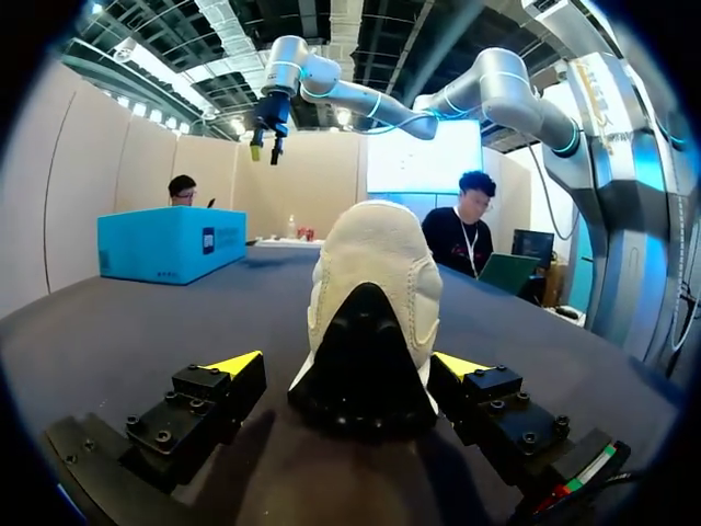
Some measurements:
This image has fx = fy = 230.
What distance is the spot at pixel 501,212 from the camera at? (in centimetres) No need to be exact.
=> Around 213cm.
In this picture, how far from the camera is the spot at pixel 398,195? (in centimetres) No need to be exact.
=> It's 206cm away.
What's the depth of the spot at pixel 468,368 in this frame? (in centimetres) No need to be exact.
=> Close to 8cm.
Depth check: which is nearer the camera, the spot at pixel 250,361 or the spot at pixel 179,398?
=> Pretty sure it's the spot at pixel 179,398.
